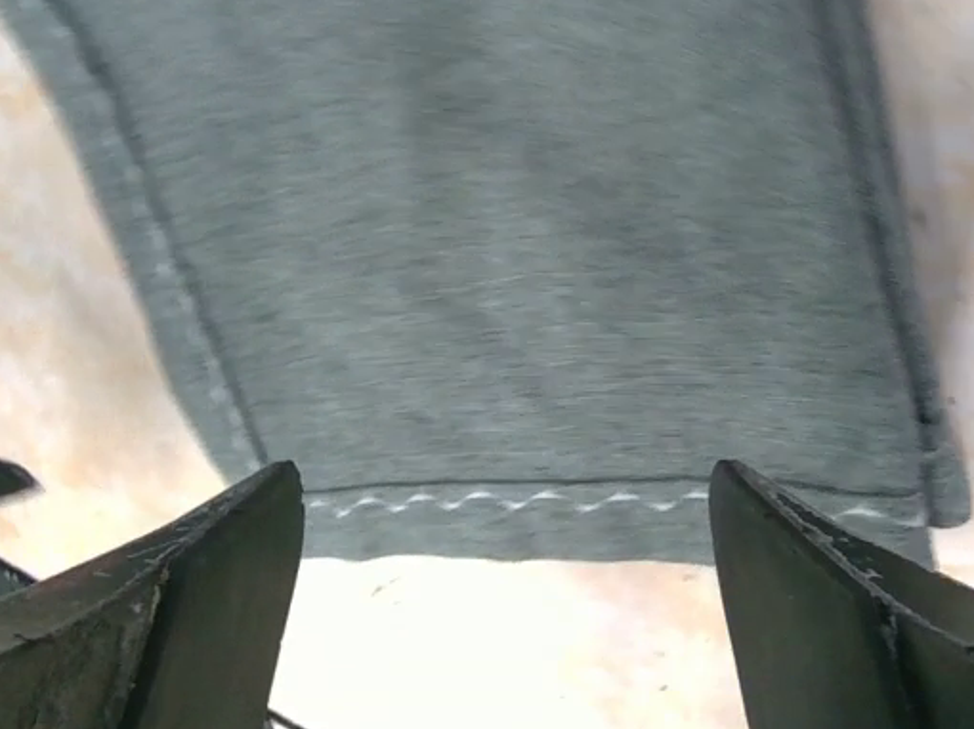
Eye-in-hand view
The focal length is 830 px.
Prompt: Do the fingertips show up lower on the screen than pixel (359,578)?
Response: No.

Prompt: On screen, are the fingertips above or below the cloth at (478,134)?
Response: Below.

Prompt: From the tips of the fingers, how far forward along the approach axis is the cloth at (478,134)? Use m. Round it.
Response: 0.10 metres.

